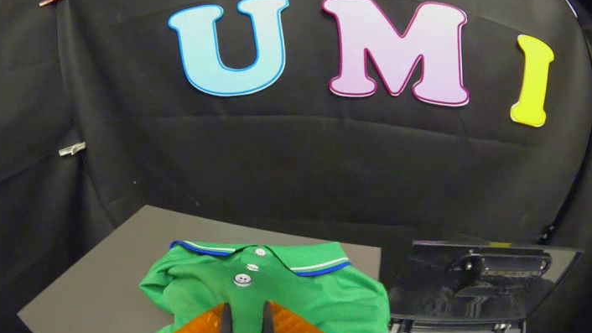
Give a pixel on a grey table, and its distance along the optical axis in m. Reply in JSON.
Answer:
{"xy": [101, 286], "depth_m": 0.249}

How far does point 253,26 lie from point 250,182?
53.8cm

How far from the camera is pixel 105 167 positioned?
850 millimetres

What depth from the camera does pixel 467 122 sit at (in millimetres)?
641

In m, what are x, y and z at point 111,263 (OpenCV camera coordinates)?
(-0.256, 0.157, 0.291)

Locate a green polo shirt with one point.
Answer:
[331,294]

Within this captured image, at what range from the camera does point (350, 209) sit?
0.84 m

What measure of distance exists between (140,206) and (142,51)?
707 mm

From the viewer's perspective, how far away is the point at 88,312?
205mm

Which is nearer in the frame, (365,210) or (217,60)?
(217,60)

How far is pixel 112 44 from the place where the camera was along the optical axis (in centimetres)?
65.0

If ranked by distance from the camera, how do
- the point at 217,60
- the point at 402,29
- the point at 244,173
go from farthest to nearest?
the point at 244,173 > the point at 217,60 > the point at 402,29

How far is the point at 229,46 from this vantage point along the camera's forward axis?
25.18 inches

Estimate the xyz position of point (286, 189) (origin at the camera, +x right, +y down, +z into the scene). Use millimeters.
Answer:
(-29, 84, 845)

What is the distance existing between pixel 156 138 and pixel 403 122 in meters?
0.77

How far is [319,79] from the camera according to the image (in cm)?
66.2

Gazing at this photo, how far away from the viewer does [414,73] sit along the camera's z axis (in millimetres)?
610

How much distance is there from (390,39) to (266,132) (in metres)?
0.46

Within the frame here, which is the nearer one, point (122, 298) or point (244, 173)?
point (122, 298)
